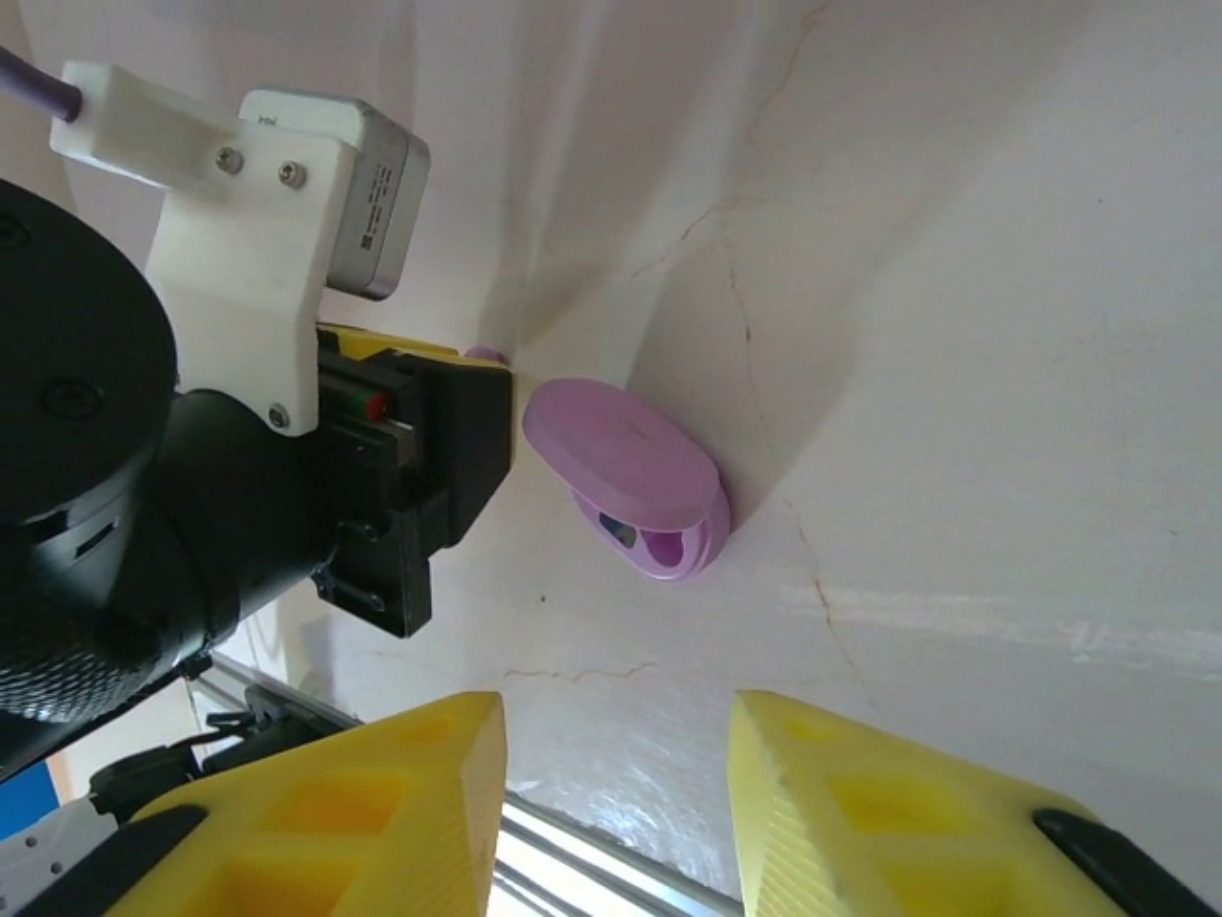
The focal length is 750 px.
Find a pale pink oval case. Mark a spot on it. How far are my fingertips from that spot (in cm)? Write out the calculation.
Where the fingertips would meet: at (617, 727), depth: about 9.4 cm
Pale pink oval case: at (646, 486), depth: about 18.6 cm
Ahead = object depth - fingertip depth = 18.6 - 9.4 = 9.2 cm
Right of the fingertips: about 0.8 cm
Down from the fingertips: about -2.7 cm
Distance = sqrt(ahead^2 + right^2 + down^2) = sqrt(9.2^2 + 0.8^2 + (-2.7)^2) = 9.6 cm
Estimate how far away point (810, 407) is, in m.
0.198
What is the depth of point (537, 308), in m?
0.263
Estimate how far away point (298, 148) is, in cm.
16.3
